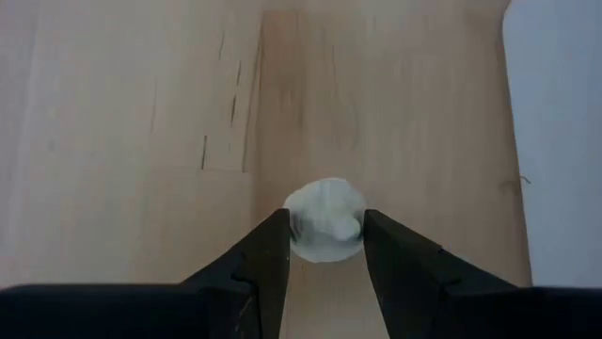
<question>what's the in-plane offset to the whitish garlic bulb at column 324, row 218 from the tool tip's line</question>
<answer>0.2 cm left, 0.1 cm up.</answer>
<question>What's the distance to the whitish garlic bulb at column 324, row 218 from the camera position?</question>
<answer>Approx. 11.1 cm.</answer>
